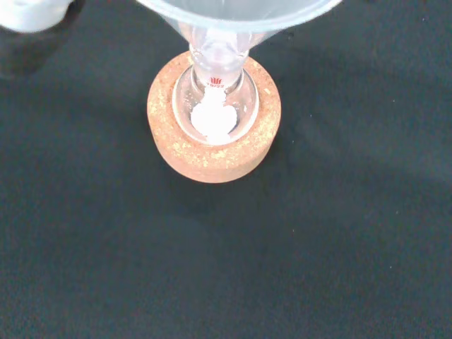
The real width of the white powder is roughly 2.5 centimeters.
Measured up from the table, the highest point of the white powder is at 6.0 centimeters.
